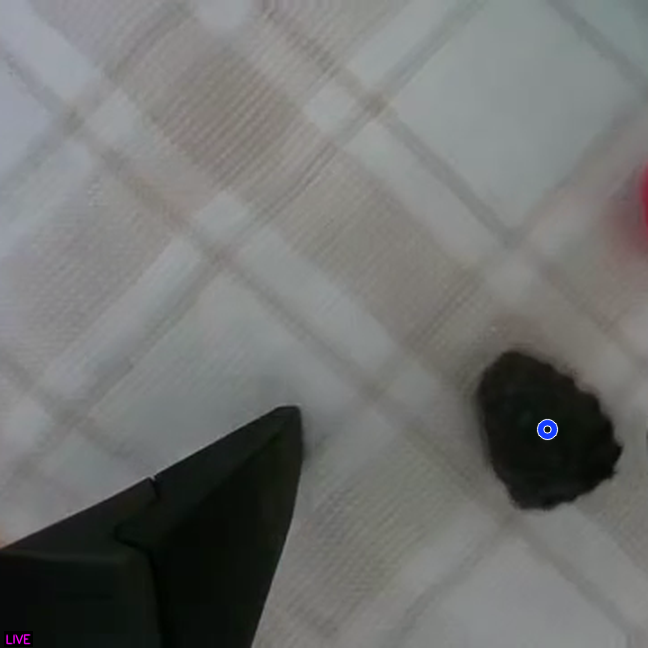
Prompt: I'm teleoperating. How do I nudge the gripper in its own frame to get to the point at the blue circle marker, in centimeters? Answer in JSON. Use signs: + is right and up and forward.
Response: {"right_cm": 1.3, "up_cm": 0.7, "forward_cm": -1.1}

